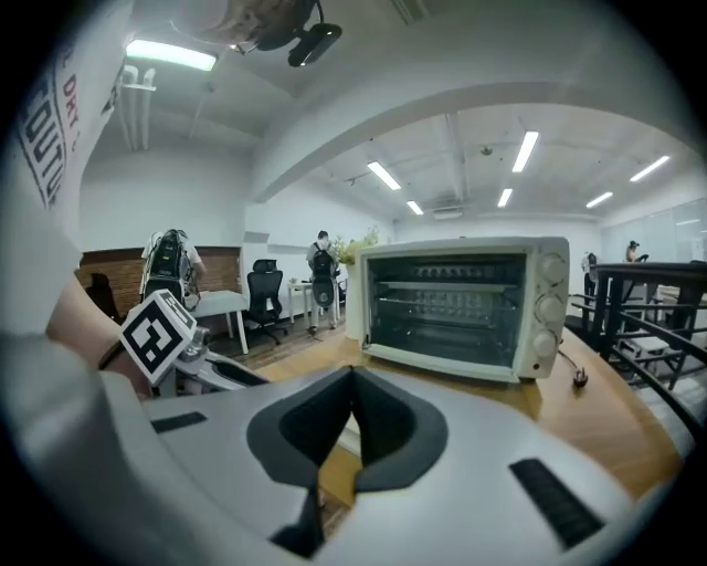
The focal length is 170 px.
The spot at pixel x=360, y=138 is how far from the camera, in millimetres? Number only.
1170
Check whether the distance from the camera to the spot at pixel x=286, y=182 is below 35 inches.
No.
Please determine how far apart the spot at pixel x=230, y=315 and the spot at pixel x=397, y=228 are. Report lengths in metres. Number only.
5.441
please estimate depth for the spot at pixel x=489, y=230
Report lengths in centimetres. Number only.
413.7
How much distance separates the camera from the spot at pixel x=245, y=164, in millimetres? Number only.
2026
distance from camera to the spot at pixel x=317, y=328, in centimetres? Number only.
271.6
